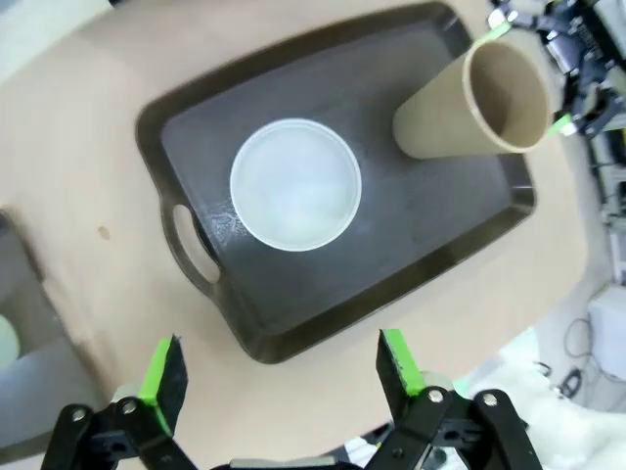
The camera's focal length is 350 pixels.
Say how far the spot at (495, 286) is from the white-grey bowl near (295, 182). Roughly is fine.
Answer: about 11in
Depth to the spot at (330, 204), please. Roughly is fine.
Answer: about 13in
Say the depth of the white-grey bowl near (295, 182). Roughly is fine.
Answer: about 12in
